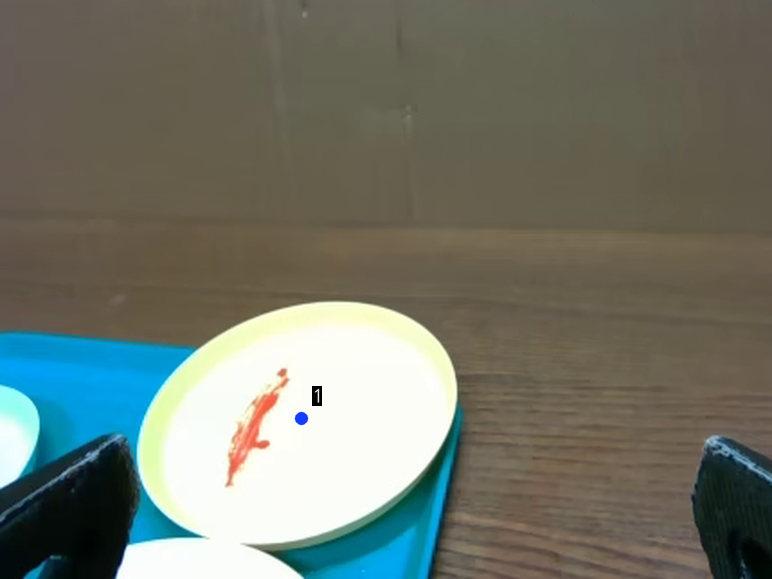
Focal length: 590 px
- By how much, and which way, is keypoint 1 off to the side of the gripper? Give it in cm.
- Left 7.2 cm.
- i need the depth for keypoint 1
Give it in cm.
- 37.0 cm.
